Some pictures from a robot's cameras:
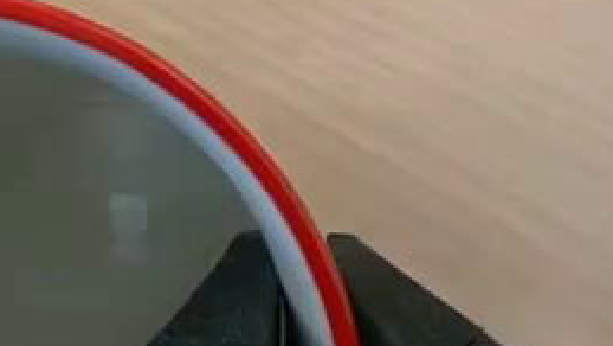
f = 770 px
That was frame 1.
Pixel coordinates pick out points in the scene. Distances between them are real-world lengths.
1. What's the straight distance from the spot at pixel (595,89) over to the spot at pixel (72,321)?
approx. 5.8 inches
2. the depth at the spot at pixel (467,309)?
approx. 7.9 inches
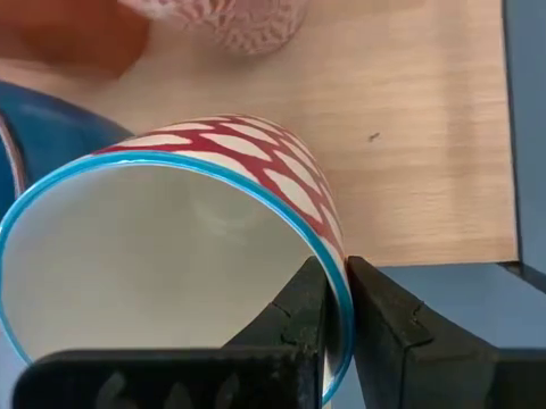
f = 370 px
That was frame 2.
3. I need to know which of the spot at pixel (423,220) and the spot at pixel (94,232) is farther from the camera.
the spot at pixel (423,220)
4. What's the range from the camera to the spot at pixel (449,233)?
approx. 6.9 inches
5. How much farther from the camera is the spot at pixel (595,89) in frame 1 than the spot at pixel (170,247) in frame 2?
2.8 inches
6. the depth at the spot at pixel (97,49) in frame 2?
approx. 7.4 inches
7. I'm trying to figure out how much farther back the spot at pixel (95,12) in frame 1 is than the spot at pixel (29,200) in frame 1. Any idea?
approx. 3.5 inches
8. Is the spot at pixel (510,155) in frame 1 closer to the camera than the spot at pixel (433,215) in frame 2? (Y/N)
N
